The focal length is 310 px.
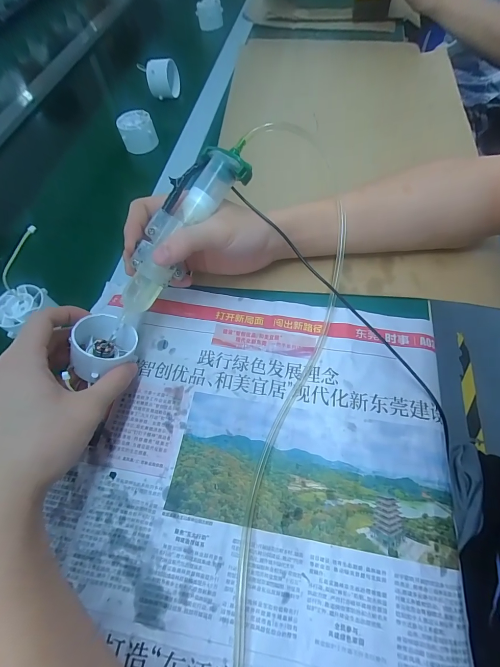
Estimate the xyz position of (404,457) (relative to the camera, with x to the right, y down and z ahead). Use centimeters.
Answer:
(12.2, 9.8, 24.6)

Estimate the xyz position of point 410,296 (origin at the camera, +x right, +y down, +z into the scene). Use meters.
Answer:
(0.165, -0.037, 0.320)

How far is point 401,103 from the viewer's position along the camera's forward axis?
1.648 feet

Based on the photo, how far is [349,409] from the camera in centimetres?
26.7

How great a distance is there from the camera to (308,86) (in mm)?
528

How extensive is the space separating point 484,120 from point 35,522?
3.412 ft

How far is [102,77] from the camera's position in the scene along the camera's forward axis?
1.122 metres

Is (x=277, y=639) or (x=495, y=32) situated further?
(x=495, y=32)

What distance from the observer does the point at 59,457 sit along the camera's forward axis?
0.623 feet

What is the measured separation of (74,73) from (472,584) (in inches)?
65.80

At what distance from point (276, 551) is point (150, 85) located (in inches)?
26.25

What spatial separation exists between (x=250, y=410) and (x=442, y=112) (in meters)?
0.550

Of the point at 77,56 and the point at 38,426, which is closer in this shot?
the point at 38,426

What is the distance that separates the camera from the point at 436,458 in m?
0.246

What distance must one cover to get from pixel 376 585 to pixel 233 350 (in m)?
0.203

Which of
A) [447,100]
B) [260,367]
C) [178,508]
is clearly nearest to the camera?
[178,508]

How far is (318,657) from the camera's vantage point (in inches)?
7.70

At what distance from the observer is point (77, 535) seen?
9.10 inches

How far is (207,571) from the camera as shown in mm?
217

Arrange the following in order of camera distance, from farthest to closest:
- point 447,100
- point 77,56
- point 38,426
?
point 77,56 > point 447,100 > point 38,426

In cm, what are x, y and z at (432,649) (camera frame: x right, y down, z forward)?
(11.3, 19.5, 19.2)

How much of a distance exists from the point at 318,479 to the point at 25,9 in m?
1.398

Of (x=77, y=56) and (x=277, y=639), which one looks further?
(x=77, y=56)
